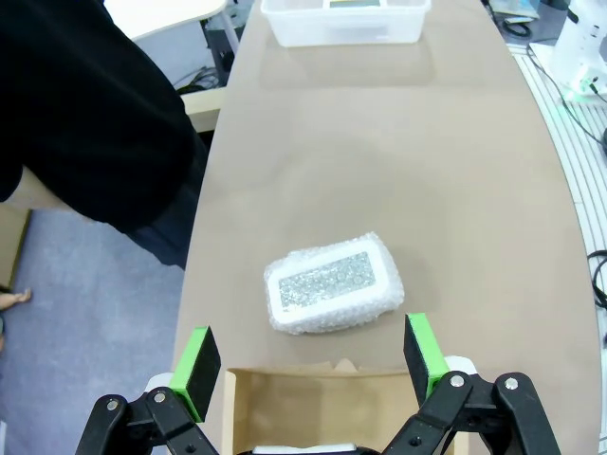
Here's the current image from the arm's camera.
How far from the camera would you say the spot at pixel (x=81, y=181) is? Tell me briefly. About 19.2 inches.
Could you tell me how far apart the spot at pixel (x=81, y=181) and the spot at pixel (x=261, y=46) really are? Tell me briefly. About 18.1 inches apart.
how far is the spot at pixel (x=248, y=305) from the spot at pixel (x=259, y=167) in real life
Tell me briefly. Close to 8.6 inches.
